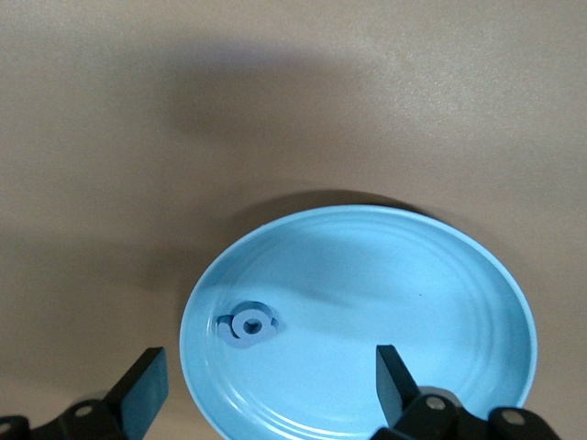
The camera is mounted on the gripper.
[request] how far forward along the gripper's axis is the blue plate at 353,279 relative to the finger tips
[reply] ~0.042 m.
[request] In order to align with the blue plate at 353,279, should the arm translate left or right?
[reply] Right.
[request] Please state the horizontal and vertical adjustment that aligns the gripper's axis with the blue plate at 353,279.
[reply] Right 0.044 m, up 0.022 m.
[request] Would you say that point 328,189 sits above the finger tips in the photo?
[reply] Yes.
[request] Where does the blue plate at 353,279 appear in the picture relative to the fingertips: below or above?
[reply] Above.
